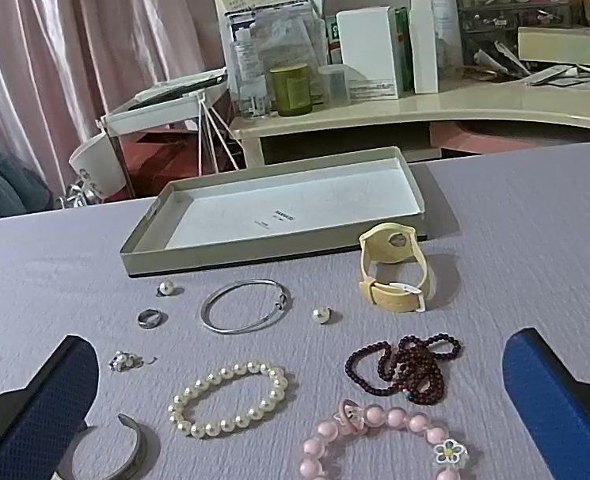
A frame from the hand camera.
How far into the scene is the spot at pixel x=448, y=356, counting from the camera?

30.0 centimetres

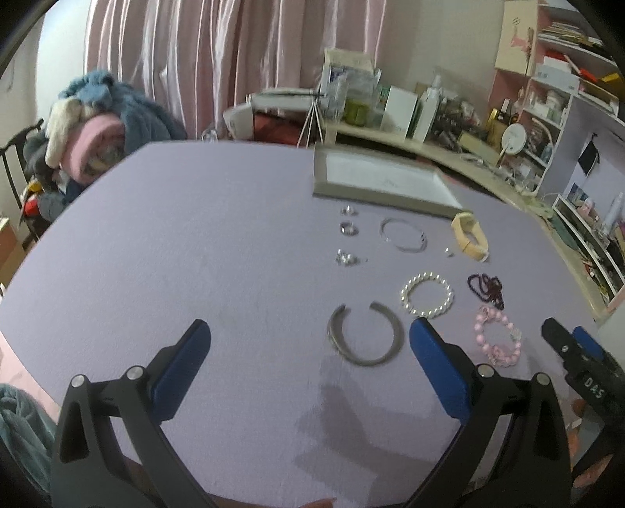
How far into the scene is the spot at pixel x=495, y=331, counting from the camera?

21.6 centimetres

